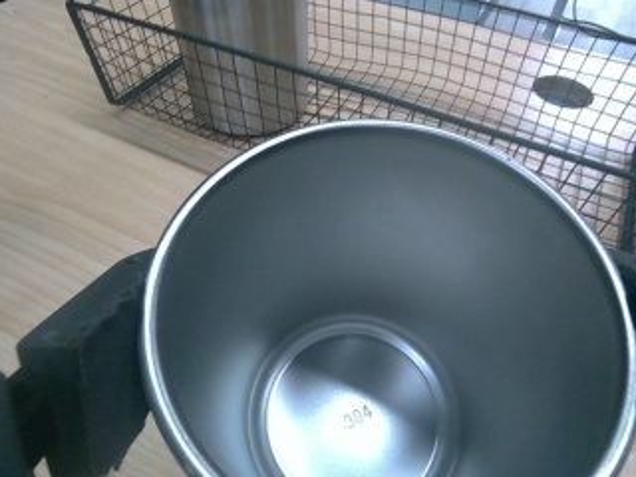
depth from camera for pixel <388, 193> 3.8 inches
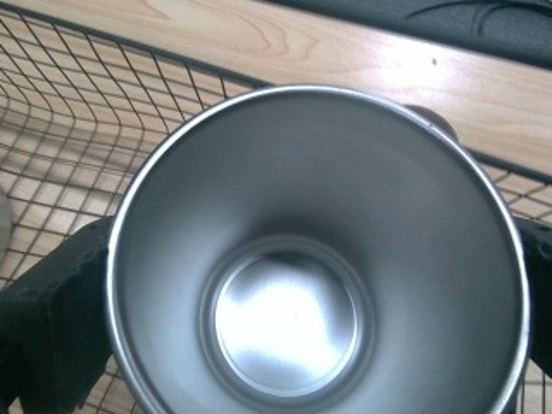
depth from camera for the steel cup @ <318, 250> 4.5 inches
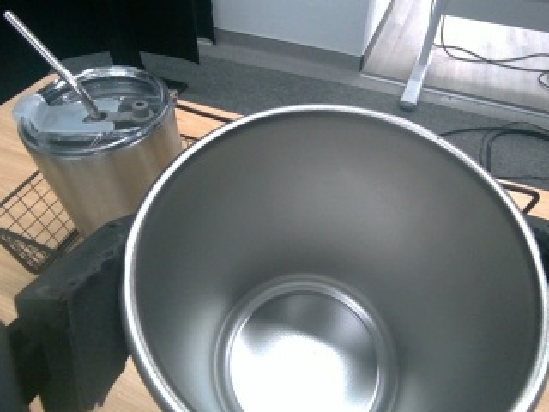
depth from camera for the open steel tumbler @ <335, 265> 4.5 inches
